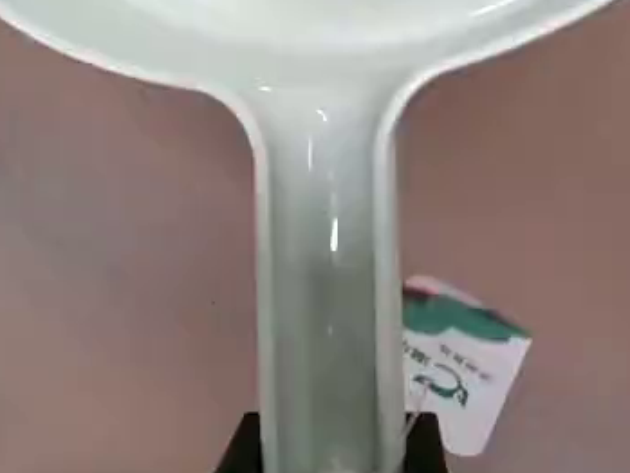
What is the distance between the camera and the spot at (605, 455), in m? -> 0.457 metres.
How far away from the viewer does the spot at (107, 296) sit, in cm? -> 61.4 centimetres.
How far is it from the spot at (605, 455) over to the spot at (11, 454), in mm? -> 581 millimetres.
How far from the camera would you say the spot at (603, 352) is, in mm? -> 434 millimetres.
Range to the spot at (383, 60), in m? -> 0.171 metres.
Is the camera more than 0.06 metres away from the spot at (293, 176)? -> Yes.
